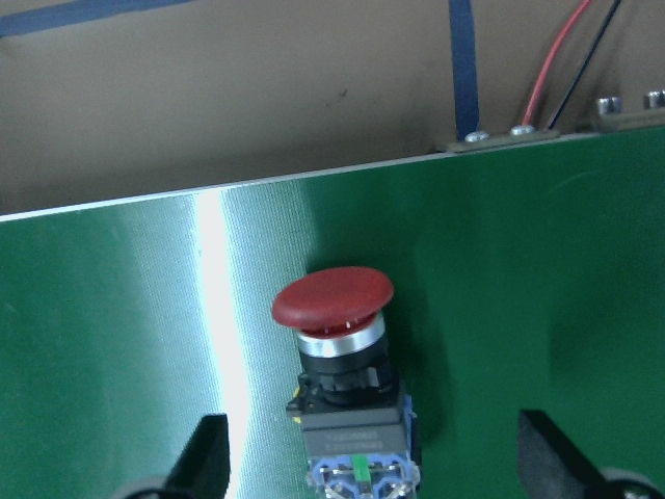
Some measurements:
Operator: In which lateral direction, left or right, does the red-capped button sit relative to the gripper?
Robot: left
Operator: Need depth of the red-capped button from the camera. Report lengths in inches. Number only.
Robot: 6.0
